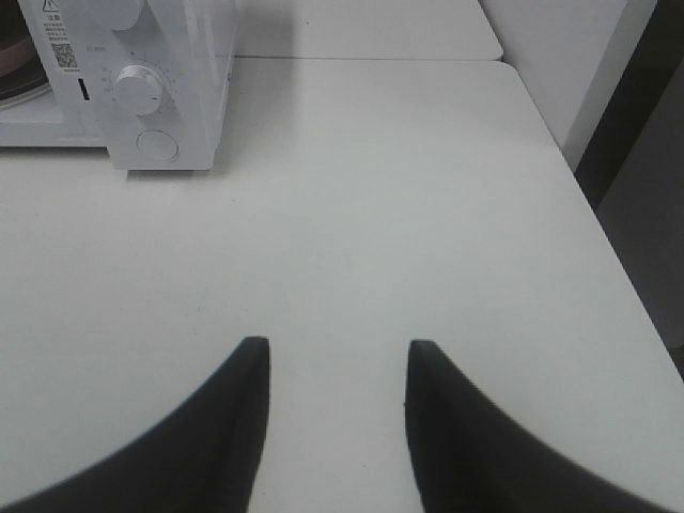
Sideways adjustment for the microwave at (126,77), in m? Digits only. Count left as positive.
0.163

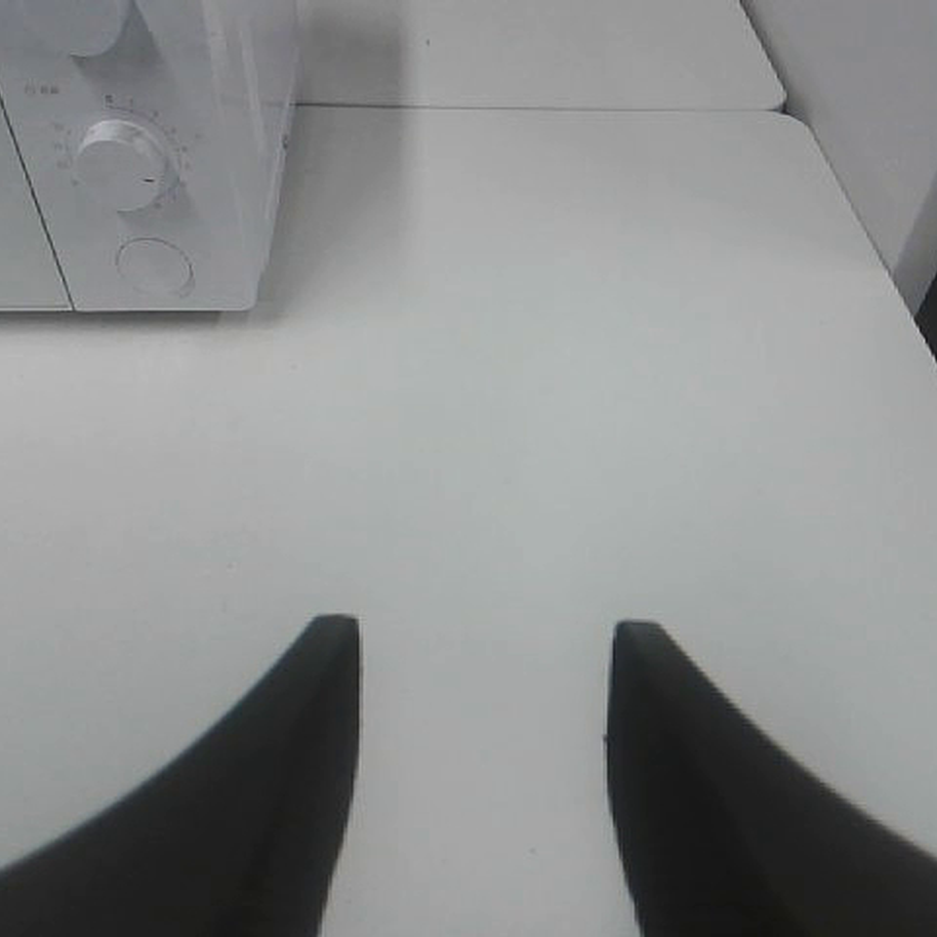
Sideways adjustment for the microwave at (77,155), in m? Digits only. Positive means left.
0.173

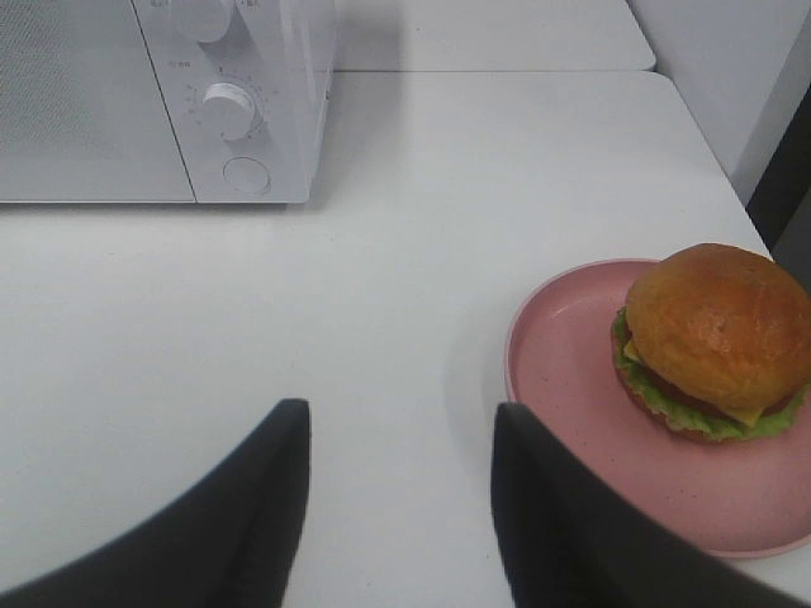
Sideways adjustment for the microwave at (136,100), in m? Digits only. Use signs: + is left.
0.182

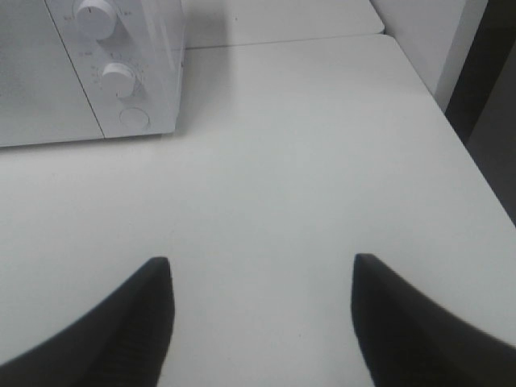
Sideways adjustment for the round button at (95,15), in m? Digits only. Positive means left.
0.152

